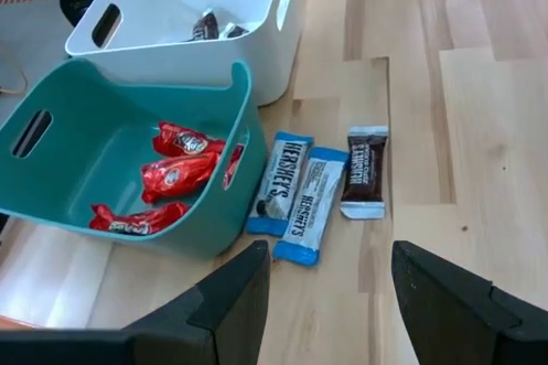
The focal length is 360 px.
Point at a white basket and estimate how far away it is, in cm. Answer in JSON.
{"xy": [146, 55], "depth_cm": 28.9}
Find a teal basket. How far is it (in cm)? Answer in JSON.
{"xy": [57, 171], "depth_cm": 31.5}
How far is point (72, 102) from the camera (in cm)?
31.8
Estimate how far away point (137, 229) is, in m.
0.267
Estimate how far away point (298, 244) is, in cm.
25.1
